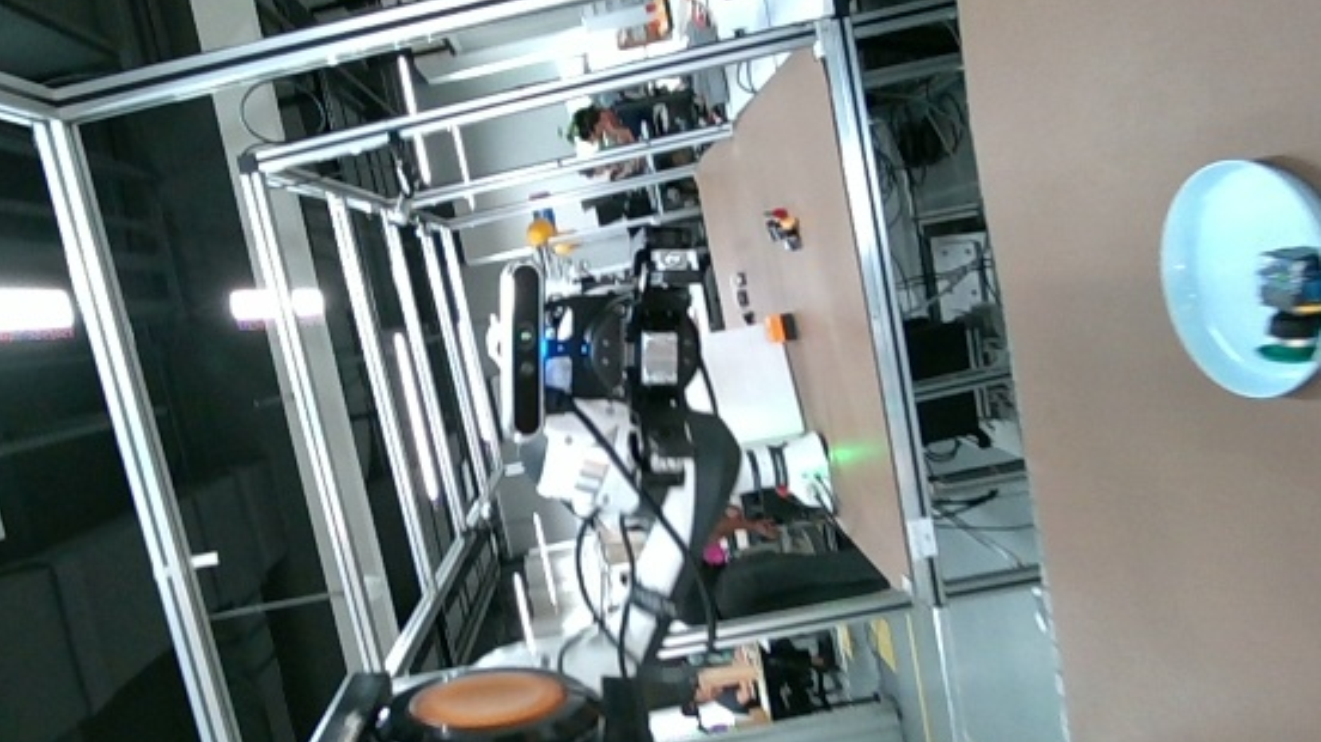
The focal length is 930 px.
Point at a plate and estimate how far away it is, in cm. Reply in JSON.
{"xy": [1238, 209], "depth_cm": 70.5}
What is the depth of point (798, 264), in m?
2.40
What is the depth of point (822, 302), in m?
2.24
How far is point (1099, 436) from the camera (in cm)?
100.6
